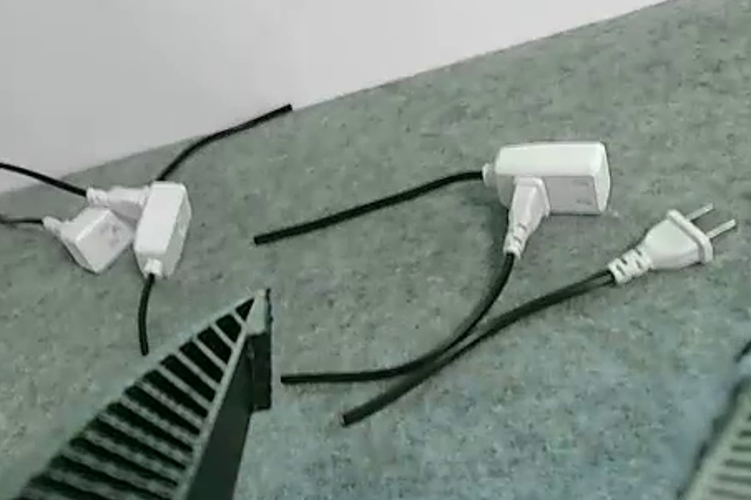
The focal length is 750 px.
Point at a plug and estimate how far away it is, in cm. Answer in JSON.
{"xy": [675, 245], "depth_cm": 30.5}
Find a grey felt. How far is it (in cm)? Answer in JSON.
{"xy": [515, 474], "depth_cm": 26.2}
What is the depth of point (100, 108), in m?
0.521
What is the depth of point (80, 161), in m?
0.547
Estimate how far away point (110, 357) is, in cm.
38.1
